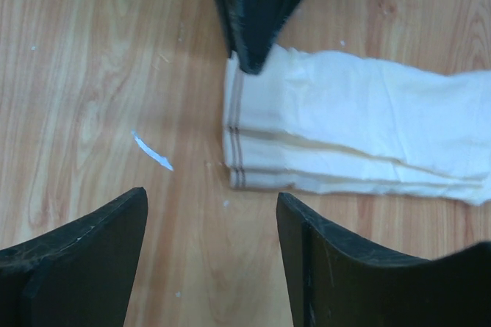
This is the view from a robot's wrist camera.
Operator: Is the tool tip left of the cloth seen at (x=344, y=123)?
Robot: Yep
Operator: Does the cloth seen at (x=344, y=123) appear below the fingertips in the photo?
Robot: Nope.
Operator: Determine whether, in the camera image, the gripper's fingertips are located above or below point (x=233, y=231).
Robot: Above.
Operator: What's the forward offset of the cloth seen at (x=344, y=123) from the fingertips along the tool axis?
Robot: 2.7 in forward.
